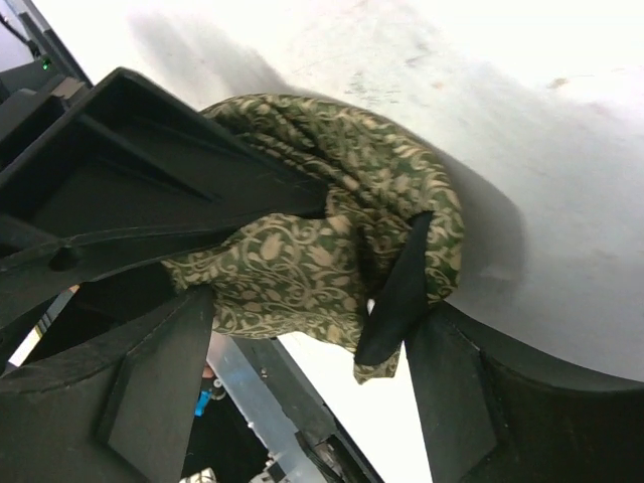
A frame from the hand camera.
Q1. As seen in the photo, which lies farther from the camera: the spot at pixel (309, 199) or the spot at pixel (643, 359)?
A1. the spot at pixel (309, 199)

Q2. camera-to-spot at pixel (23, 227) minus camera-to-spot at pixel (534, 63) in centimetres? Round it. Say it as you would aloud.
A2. three centimetres

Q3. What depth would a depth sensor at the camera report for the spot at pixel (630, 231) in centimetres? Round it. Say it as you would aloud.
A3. nine centimetres

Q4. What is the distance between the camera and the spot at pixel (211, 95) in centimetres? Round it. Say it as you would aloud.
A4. twenty-one centimetres

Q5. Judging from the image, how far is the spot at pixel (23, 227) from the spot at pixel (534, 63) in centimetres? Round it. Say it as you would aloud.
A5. thirteen centimetres

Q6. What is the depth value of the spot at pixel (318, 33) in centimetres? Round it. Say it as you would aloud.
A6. thirteen centimetres

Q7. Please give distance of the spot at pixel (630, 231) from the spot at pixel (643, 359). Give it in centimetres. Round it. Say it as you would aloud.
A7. three centimetres

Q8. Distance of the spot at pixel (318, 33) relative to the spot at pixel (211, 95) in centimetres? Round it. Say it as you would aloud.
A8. ten centimetres

